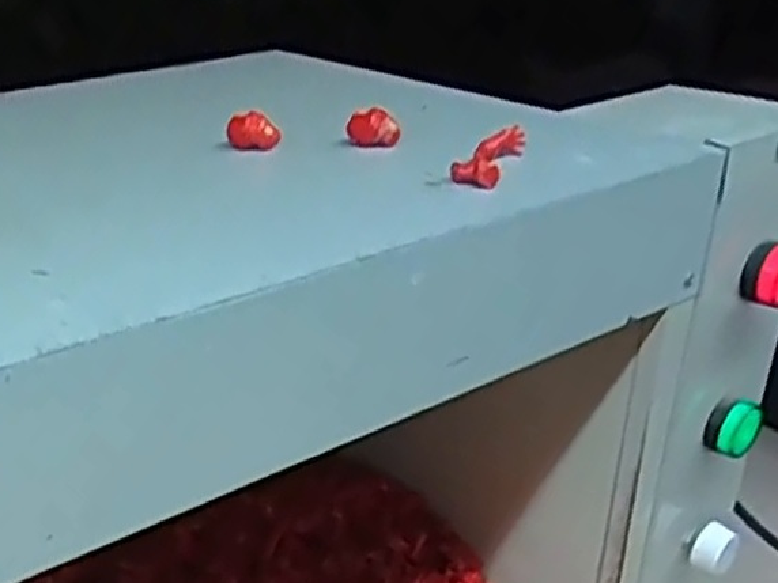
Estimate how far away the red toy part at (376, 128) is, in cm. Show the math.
Edge pixels: (345, 128), (400, 128)
Physical size ≈ 2.1 cm
Size in the image = 400 − 345 = 55 px
Focal length ≈ 980 px
Depth = focal length × physical size / size in the image = 980 × 2.1 / 55 = 37.4 cm
